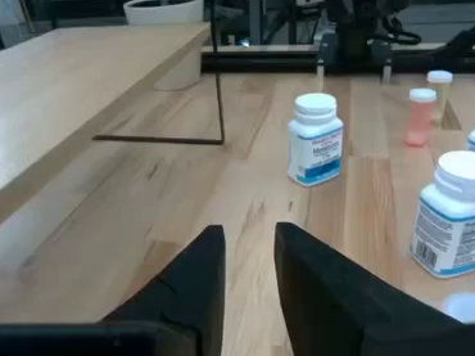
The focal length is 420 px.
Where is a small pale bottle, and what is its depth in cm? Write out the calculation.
Location: (424, 95)
Edges: (417, 145), (423, 89)
Span in pixels = sqrt((423 - 417)**2 + (145 - 89)**2) = 56 px
Physical span ~ 6.5 cm
Depth = focal length * physical span / span in pixels = 420 * 6.5 / 56 = 48.8 cm
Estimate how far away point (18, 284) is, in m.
0.339
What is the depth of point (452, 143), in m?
0.476
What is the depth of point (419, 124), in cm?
46.4
